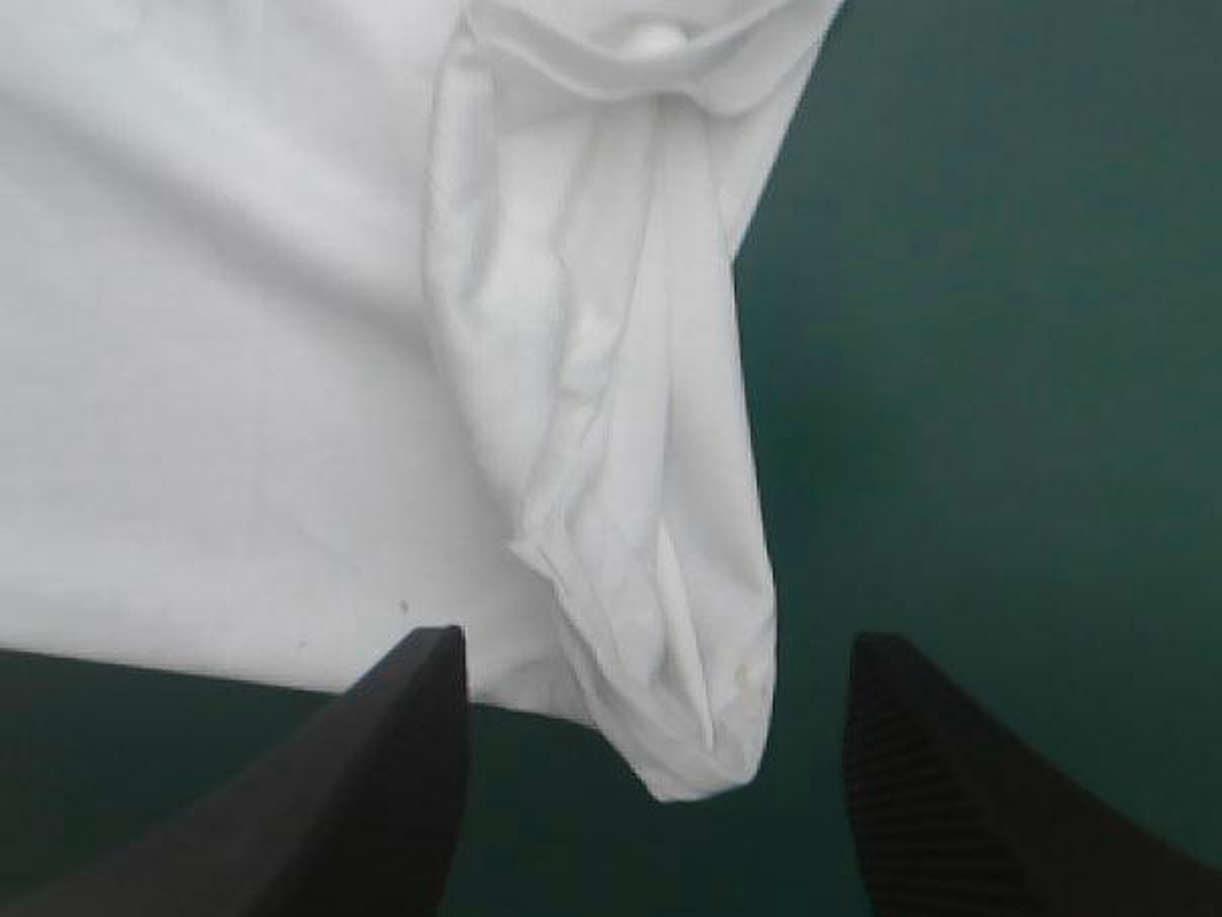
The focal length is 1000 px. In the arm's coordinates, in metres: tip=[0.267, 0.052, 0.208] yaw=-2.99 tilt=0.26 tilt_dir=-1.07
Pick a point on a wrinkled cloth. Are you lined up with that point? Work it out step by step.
Wrinkled cloth: pixel (371, 324)
Spot straight below the gripper: (695, 513)
Error right in the picture ≈ -0.080 m
Error up in the picture ≈ 0.044 m
Picture right, in the arm's axes = (cos(yaw), sin(yaw)) = (cos(-2.99), sin(-2.99)) = (-0.989, -0.151)
Picture up, in the arm's axes = (-sin(yaw), cos(yaw)) = (0.151, -0.989)
Move = error right × picture right + error up × picture up = -0.080 × (-0.989, -0.151) + 0.044 × (0.151, -0.989) = (0.086, -0.031) m
New position = tip + move = (0.267, 0.052) + (0.086, -0.031) = (0.353, 0.021) m
Length of the move = √(0.086² + (-0.031)²) = 0.091 m
Lined up (within 0.02 m)? 0.091 ≥ 0.02, so no
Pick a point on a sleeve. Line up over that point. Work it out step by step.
Sleeve: pixel (609, 130)
Spot straight below the gripper: (695, 513)
Error right in the picture ≈ -0.023 m
Error up in the picture ≈ 0.090 m
Picture right, in the arm's axes = (cos(yaw), sin(yaw)) = (cos(-2.99), sin(-2.99)) = (-0.989, -0.151)
Picture up, in the arm's axes = (-sin(yaw), cos(yaw)) = (0.151, -0.989)
Move = error right × picture right + error up × picture up = -0.023 × (-0.989, -0.151) + 0.090 × (0.151, -0.989) = (0.036, -0.086) m
New position = tip + move = (0.267, 0.052) + (0.036, -0.086) = (0.303, -0.034) m
Length of the move = √(0.036² + (-0.086)²) = 0.093 m
Lined up before moving (within 0.02 m)? 0.093 ≥ 0.02, so no
